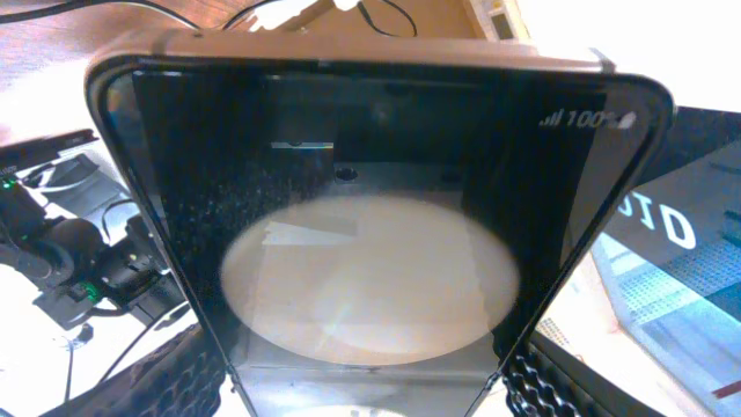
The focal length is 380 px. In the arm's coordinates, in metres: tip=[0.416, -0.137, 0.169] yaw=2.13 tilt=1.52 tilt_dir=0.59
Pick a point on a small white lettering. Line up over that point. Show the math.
Small white lettering: pixel (585, 118)
Going straight down, the gripper lands at: (367, 342)
Offset right in the picture ≈ 0.058 m
Offset up in the picture ≈ 0.021 m
Picture right, in the arm's axes = (cos(yaw), sin(yaw)) = (cos(2.13), sin(2.13)) = (-0.531, 0.848)
Picture up, in the arm's axes = (-sin(yaw), cos(yaw)) = (-0.848, -0.531)
Move = offset right × picture right + offset up × picture up = 0.058 × (-0.531, 0.848) + 0.021 × (-0.848, -0.531) = (-0.049, 0.038) m
New position = tip + move = (0.416, -0.137) + (-0.049, 0.038) = (0.367, -0.099) m
Length of the move = √((-0.049)² + 0.038²) = 0.062 m
Lined up to begin with (within 0.02 m)? 0.062 ≥ 0.02, so no
